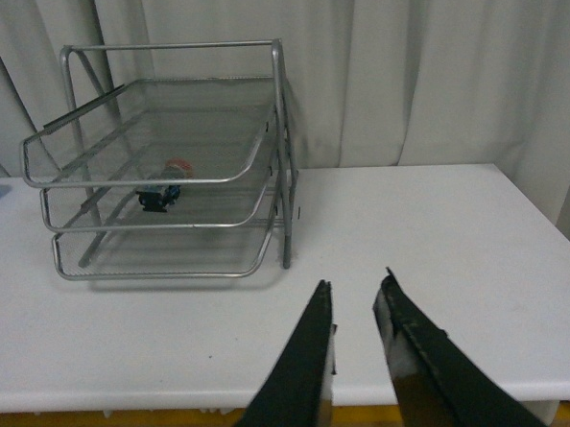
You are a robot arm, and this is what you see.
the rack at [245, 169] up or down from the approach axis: down
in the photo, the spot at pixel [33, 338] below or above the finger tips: below
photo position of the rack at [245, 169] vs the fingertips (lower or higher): higher
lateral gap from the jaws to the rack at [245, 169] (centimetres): left 7
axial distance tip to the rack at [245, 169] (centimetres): 27
